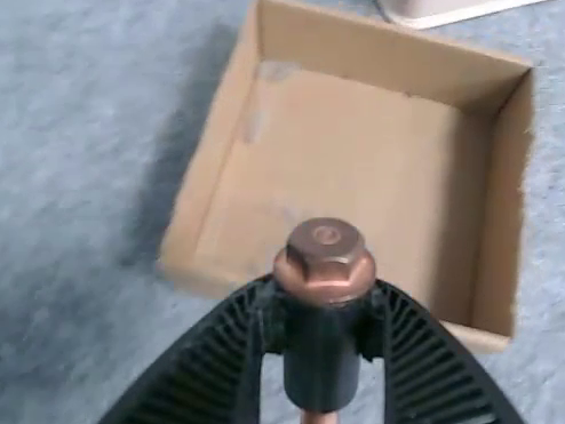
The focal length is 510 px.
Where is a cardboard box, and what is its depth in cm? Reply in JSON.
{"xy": [390, 129], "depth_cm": 31.4}
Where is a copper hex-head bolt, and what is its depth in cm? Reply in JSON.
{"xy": [324, 266], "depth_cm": 10.6}
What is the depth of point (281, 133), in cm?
30.5
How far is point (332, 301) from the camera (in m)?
0.108
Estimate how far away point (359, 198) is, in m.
0.293
